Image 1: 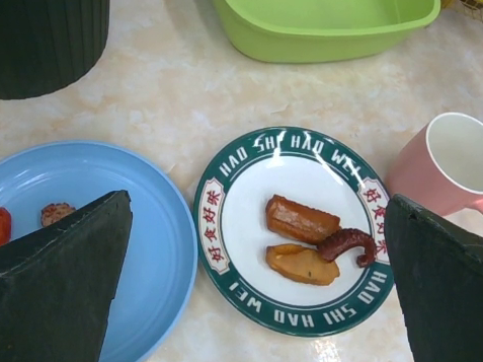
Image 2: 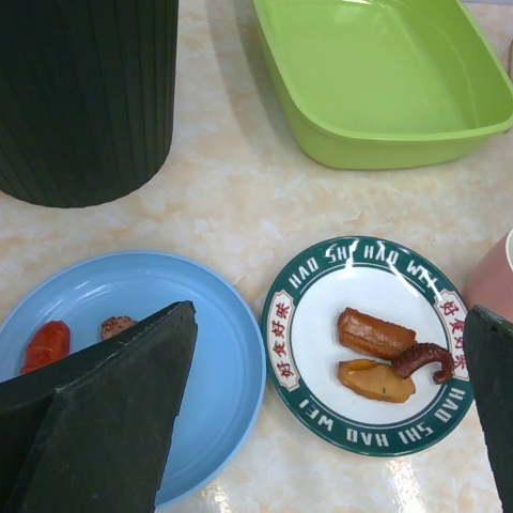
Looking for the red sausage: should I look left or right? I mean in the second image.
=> left
